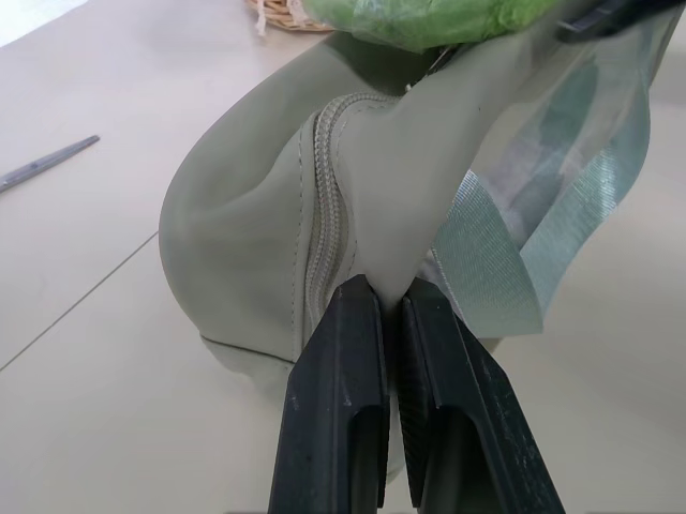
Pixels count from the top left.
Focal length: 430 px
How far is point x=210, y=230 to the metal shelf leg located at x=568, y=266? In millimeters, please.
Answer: I can't answer that: there isn't a metal shelf leg in the photo.
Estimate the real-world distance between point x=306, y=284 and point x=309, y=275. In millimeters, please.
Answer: 3 mm
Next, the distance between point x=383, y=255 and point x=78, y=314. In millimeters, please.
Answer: 243 mm
